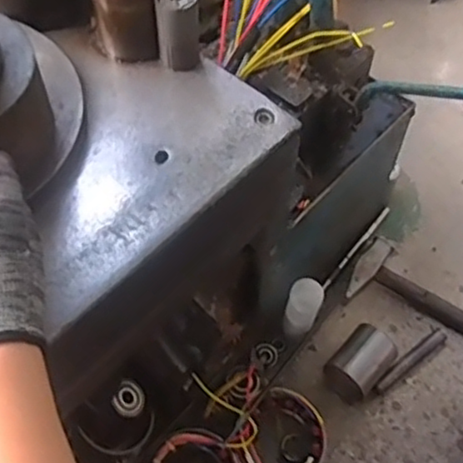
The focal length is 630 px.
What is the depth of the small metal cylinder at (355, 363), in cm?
88.9
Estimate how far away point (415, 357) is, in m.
0.913
